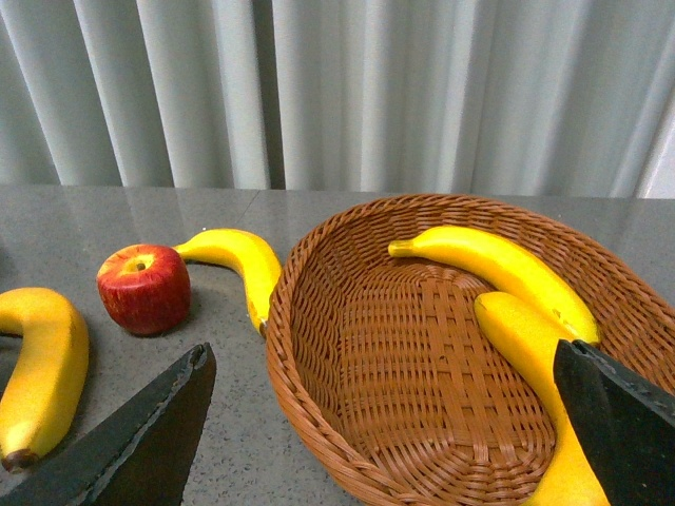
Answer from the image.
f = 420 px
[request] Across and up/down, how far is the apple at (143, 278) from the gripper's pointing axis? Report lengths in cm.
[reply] Left by 16.0 cm / down by 10.7 cm.
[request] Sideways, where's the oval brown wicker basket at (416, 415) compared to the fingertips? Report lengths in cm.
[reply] Right by 4.0 cm.
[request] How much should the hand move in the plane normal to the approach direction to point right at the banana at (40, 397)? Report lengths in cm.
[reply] Left by 18.7 cm / down by 12.8 cm.
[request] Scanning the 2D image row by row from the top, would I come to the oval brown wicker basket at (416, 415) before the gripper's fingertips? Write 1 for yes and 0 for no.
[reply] 0.
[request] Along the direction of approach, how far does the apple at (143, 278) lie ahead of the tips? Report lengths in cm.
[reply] Around 19.7 cm.
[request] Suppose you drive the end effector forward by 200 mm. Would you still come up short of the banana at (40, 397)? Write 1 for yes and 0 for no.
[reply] 0
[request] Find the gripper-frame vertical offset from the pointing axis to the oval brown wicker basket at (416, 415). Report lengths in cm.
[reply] Down by 14.7 cm.
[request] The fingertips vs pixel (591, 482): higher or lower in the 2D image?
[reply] Higher.
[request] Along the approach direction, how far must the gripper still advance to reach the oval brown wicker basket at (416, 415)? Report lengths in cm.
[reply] Around 10.2 cm.
